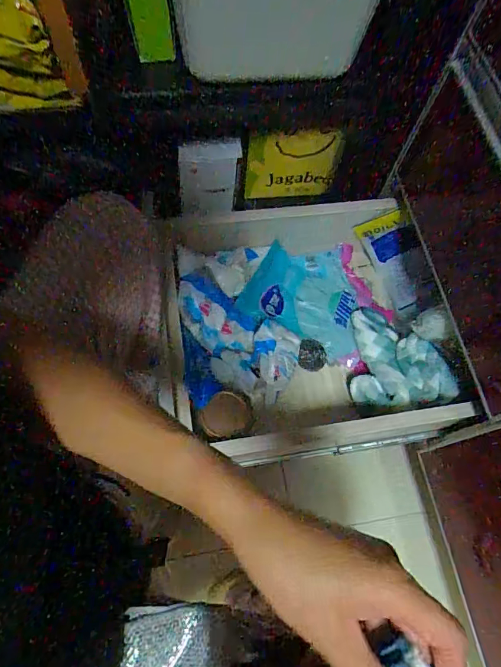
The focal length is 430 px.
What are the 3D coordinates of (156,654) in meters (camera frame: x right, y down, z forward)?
(-0.075, 0.255, 0.338)

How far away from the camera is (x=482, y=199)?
0.698m

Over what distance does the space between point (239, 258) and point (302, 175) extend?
0.251 meters

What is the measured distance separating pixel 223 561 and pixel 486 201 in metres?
0.667

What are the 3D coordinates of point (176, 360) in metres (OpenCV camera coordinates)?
(-0.095, 0.035, 0.550)

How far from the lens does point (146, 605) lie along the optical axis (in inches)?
13.60

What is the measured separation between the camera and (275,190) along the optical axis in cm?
87.2

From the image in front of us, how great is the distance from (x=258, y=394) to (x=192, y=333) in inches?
5.42

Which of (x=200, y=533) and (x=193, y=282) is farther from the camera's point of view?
(x=193, y=282)

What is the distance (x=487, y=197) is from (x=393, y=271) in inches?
7.55

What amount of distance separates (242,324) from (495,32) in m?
0.497

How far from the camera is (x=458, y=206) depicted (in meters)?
0.718

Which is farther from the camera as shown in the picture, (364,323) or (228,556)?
(364,323)

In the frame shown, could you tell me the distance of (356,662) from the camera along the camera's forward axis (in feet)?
0.712

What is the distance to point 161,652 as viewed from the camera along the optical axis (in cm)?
34.0

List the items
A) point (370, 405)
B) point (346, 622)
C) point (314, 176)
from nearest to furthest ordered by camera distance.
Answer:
point (346, 622) < point (370, 405) < point (314, 176)

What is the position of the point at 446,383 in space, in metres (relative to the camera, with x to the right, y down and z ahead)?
(0.298, 0.077, 0.649)

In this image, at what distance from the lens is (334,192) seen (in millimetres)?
866

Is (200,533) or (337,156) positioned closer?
(200,533)

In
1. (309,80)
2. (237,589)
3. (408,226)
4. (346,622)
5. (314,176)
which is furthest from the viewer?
(314,176)

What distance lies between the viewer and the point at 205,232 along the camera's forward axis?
73.3cm

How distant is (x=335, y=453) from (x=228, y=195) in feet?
1.542

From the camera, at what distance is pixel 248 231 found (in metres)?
0.726
